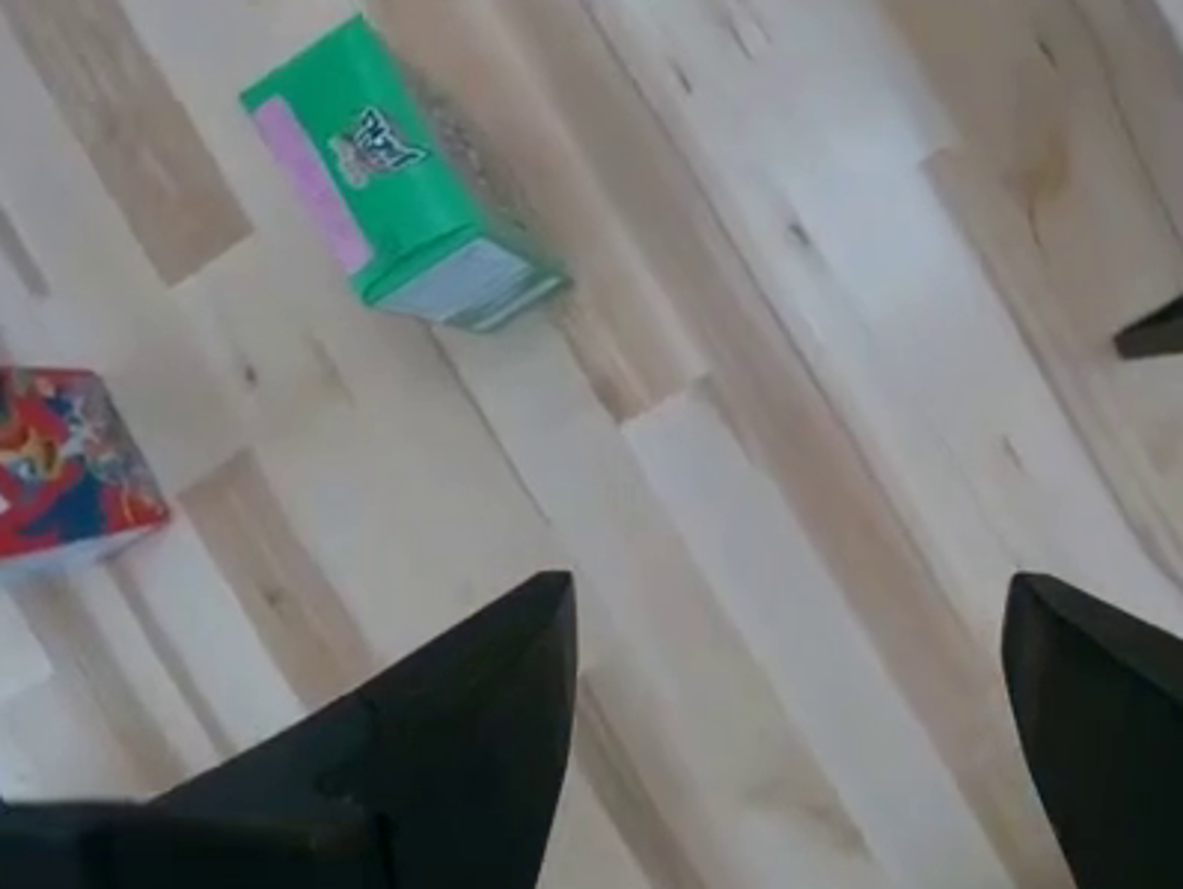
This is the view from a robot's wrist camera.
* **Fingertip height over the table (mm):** 281
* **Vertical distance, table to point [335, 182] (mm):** 124
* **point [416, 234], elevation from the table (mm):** 124
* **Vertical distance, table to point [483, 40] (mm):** 0
